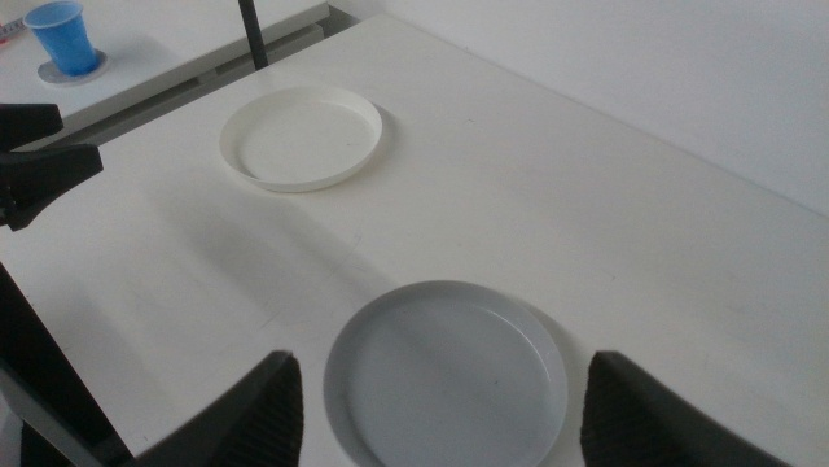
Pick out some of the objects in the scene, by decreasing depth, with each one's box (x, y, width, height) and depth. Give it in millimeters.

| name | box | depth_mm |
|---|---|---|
| gray plate | [38, 49, 72, 38] | 793 |
| blue plastic cup | [23, 1, 75, 76] | 729 |
| white plate | [220, 87, 162, 105] | 682 |
| white plate | [324, 281, 243, 186] | 461 |

